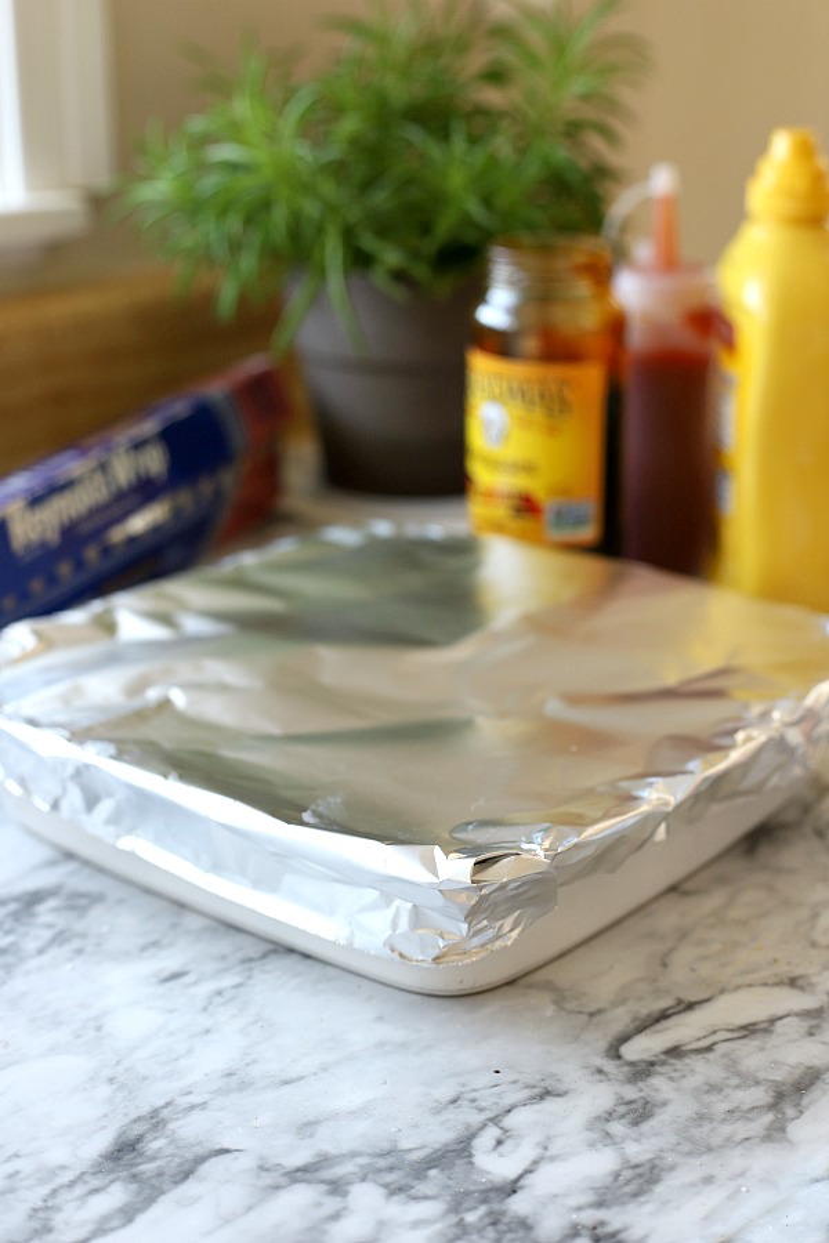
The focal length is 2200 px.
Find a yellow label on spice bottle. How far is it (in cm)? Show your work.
Position in the image: (536, 448)
Edge pixels: (522, 359), (550, 543)
Apparent size = √((550 - 522)² + (543 - 359)²) = 186 px
True size ≈ 8.3 cm
Depth = focal length · true size / apparent size = 2200 · 8.3 / 186 = 98.2 cm
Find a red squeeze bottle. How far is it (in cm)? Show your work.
Position in the image: (666, 397)
Edge pixels: (663, 165), (669, 568)
Apparent size = √((669 - 663)² + (568 - 165)²) = 403 px
True size ≈ 19.2 cm
Depth = focal length · true size / apparent size = 2200 · 19.2 / 403 = 104.8 cm
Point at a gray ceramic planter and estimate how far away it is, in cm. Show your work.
Position in the image: (390, 391)
Edge pixels: (370, 283), (395, 493)
Apparent size = √((395 - 370)² + (493 - 283)²) = 211 px
True size ≈ 10.9 cm
Depth = focal length · true size / apparent size = 2200 · 10.9 / 211 = 113.6 cm
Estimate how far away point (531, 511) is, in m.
0.99
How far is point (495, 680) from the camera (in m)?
0.85
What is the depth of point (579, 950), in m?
0.77
